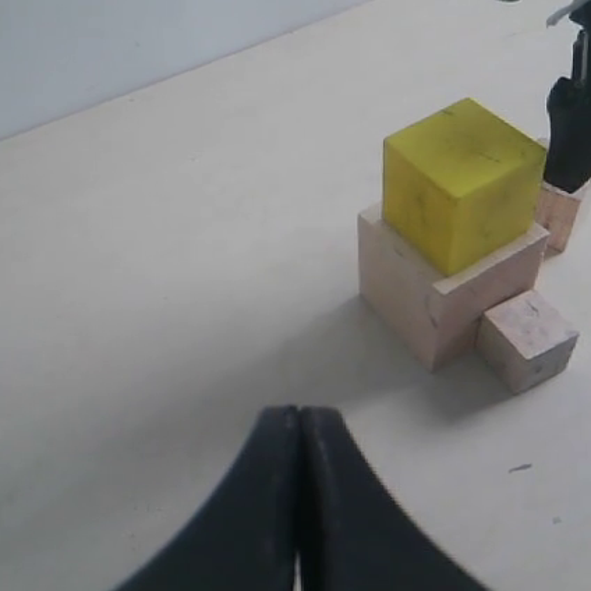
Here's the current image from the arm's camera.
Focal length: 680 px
<question>If a cloth were dragged sideways across the view toward the left, which would be the final one it met, the large pale wood cube at (432, 310) or the tiny wood cube at (526, 340)?</question>
<answer>the large pale wood cube</answer>
<question>In the camera image, which way does the gripper travel when it goes straight from the tiny wood cube at (526, 340) over to the large pale wood cube at (432, 310): left or right?</question>
<answer>left</answer>
<question>Would the horizontal pixel coordinate of the centre be smaller than that of the yellow cube at (463, 173)?</question>
<answer>yes</answer>
